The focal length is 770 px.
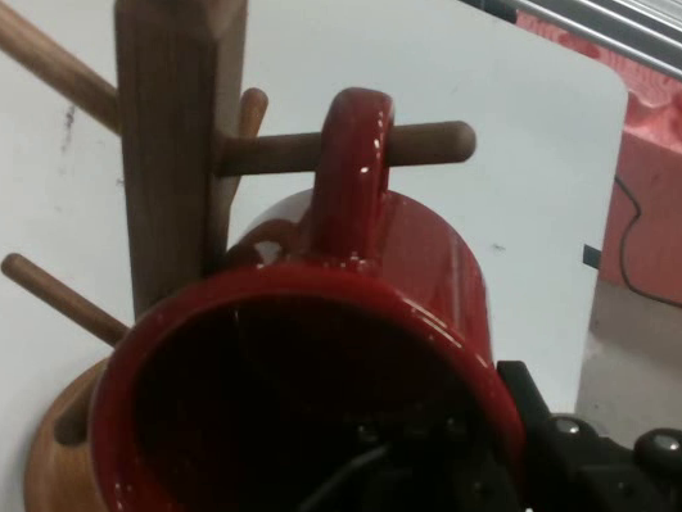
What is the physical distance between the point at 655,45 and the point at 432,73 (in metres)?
0.367

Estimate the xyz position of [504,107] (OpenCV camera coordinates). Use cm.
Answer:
(13.1, -12.0, 62.3)

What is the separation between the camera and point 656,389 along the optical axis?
119.0 centimetres

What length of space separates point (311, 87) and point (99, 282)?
0.728 ft

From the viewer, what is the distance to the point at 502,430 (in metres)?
0.138

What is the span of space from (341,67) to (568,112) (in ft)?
0.627

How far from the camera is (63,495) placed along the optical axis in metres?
0.390

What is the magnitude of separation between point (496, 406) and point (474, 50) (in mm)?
555

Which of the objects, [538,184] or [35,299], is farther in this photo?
[538,184]

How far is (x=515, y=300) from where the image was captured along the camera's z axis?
0.532m

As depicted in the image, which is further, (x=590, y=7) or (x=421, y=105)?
(x=590, y=7)

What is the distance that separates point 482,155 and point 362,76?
0.112m

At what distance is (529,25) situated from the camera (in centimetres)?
100.5

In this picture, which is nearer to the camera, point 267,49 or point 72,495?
point 72,495

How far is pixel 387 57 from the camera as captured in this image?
2.044 ft

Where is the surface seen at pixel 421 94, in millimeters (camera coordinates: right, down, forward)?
(64, -128, 611)

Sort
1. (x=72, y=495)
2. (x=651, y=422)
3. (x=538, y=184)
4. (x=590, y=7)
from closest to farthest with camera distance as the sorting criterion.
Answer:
(x=72, y=495) < (x=538, y=184) < (x=590, y=7) < (x=651, y=422)

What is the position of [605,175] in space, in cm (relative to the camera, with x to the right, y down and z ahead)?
(20.9, -6.4, 61.0)

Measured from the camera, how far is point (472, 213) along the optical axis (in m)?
0.563

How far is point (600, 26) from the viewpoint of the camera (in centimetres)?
85.3

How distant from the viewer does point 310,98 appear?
1.916 ft

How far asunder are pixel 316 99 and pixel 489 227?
16.1 cm

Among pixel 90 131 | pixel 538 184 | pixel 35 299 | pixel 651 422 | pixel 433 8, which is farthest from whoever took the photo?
pixel 651 422
